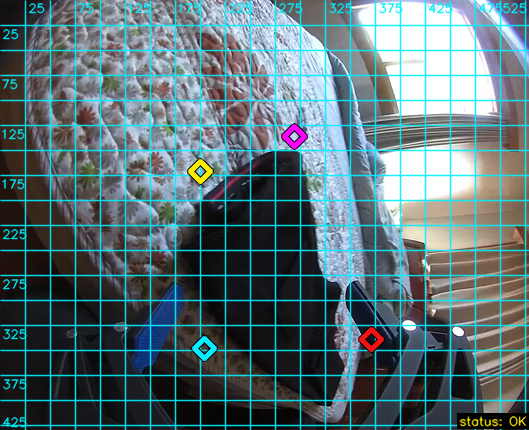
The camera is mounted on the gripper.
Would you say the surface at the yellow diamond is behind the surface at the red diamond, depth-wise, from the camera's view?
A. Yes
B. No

A

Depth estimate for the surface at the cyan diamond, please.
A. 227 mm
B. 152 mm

B

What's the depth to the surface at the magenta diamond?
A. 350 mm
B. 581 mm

A

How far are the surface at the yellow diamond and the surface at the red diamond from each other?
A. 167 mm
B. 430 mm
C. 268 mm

A

